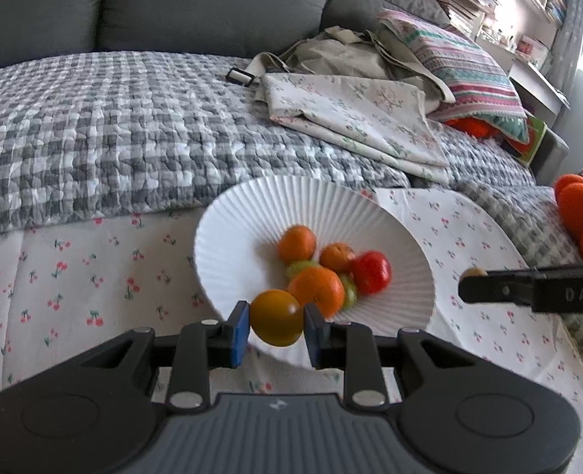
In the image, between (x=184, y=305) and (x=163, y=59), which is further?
(x=163, y=59)

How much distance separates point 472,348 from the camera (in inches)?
10.43

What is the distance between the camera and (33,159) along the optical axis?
22.6cm

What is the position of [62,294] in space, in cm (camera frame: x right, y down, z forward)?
(-18.8, 4.8, 20.2)

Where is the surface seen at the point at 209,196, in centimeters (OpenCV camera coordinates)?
(-8.4, -4.1, 30.7)

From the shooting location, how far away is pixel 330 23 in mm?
715

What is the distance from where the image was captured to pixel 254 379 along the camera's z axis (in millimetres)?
202

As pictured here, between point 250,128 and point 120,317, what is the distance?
0.258 meters

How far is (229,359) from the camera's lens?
98 millimetres

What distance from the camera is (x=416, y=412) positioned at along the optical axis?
5.2 cm

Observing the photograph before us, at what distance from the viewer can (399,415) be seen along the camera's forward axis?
2.10 inches

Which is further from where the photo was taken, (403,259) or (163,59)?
(163,59)

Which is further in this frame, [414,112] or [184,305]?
[414,112]

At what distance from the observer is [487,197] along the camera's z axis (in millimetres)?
429

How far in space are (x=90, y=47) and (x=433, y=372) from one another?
84.4cm

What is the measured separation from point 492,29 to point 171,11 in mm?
1547

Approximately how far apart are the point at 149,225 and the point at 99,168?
0.260ft

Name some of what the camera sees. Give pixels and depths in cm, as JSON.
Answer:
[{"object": "grey checked quilt", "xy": [94, 131], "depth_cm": 26.7}, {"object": "white ribbed bowl", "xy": [240, 222], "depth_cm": 27.6}, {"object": "striped pillow", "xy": [469, 64], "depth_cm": 54.9}, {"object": "yellow-orange tomato", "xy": [277, 317], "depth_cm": 14.2}]
